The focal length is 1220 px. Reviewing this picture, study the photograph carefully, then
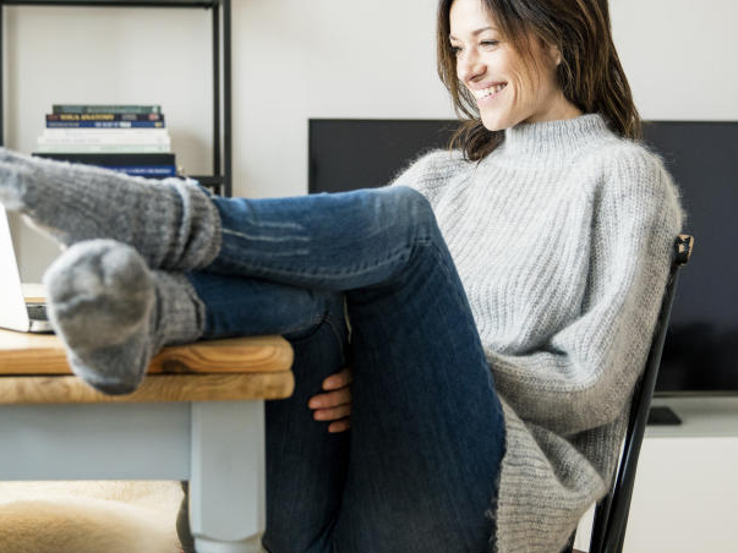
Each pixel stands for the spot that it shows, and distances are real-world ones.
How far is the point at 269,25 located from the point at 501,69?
143 cm

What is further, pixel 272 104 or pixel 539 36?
pixel 272 104

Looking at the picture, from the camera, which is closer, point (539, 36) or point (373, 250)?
point (373, 250)

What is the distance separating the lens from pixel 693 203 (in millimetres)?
2980

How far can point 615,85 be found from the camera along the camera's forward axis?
64.8 inches

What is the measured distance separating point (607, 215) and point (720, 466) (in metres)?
1.54

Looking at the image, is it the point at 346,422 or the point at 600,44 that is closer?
the point at 346,422

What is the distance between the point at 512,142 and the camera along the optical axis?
5.52ft

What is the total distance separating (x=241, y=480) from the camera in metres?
1.00

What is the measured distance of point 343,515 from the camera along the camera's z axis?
1329 mm

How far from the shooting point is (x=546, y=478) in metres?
1.27

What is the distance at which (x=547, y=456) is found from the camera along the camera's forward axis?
1364 millimetres

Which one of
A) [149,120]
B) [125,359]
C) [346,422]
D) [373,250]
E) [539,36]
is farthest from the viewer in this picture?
[149,120]

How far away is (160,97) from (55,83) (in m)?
0.26

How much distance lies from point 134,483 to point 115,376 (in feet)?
4.00

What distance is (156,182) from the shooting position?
0.89 meters

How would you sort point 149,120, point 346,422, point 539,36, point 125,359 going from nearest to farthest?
1. point 125,359
2. point 346,422
3. point 539,36
4. point 149,120

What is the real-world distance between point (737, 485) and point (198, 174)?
1419 mm

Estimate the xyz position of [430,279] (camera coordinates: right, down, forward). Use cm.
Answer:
(5, 0, 112)

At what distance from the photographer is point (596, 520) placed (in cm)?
145

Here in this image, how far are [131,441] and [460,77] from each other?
86cm

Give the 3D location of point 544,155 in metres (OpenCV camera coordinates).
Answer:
(0.23, -0.16, 1.62)

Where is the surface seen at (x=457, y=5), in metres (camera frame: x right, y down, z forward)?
(0.12, -0.37, 1.67)
